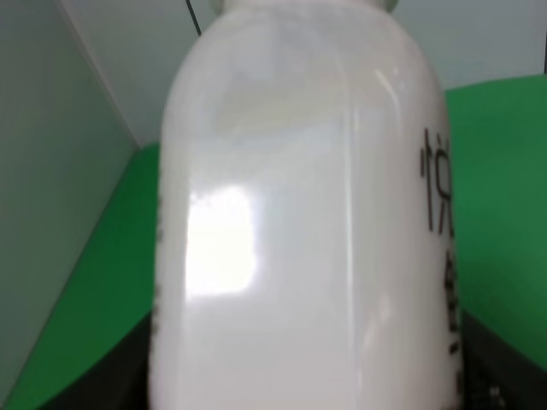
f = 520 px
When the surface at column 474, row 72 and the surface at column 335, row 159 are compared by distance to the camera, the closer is the surface at column 335, row 159.
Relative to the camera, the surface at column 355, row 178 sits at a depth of 3 inches.
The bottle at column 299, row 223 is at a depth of 3 inches.
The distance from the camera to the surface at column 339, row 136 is 3 inches.
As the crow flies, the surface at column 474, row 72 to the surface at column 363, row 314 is 19 inches.
